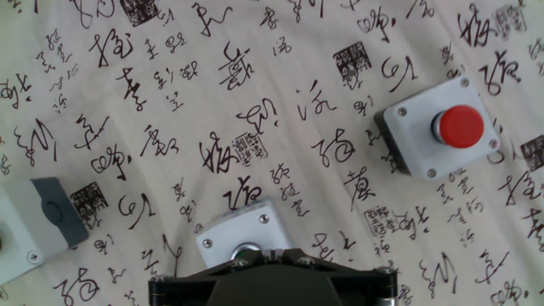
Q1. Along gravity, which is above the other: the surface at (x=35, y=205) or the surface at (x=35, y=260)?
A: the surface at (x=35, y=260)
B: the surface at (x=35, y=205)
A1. A

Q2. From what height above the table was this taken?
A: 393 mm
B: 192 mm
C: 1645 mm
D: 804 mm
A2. A

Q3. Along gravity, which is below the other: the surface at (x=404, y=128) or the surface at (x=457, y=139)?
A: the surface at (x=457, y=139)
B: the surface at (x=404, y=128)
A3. B

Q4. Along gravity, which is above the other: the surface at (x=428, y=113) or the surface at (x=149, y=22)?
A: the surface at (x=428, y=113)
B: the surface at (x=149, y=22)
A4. A

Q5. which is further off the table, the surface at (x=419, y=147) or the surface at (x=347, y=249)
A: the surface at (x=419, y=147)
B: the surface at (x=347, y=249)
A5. A

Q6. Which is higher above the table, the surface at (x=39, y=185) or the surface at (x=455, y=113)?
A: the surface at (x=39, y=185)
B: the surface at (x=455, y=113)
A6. B

